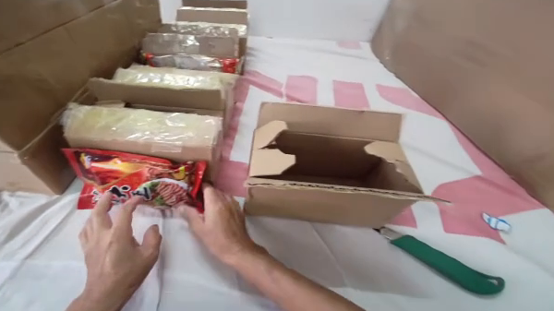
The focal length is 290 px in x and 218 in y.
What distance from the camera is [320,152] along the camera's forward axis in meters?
0.433

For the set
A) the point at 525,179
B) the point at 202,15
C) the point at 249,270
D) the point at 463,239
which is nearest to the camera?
the point at 249,270

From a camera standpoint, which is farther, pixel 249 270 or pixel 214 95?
pixel 214 95

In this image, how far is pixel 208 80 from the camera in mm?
491

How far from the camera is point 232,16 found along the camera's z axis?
0.763m

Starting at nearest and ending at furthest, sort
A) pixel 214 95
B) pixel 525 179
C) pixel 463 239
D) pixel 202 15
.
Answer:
pixel 214 95 < pixel 463 239 < pixel 525 179 < pixel 202 15

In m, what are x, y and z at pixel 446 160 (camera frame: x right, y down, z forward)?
(0.323, 0.008, 0.614)

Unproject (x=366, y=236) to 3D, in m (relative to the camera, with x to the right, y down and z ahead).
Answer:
(0.129, 0.155, 0.472)

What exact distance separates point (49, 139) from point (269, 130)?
0.320 meters

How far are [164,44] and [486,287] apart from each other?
2.472 feet

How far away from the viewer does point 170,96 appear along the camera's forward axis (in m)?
0.415

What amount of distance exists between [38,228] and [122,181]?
0.161 meters

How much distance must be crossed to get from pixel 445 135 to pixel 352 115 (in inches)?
13.49

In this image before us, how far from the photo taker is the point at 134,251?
328 mm

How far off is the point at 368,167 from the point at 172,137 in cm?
28.9

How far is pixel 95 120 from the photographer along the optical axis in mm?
379

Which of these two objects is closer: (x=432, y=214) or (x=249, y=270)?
(x=249, y=270)

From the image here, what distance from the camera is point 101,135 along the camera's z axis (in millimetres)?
376

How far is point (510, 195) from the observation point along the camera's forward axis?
0.575m

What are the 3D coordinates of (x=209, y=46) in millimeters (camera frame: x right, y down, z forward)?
(-146, -312, 589)

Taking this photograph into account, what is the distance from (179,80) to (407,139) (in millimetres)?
484

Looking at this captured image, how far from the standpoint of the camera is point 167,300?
36.3cm
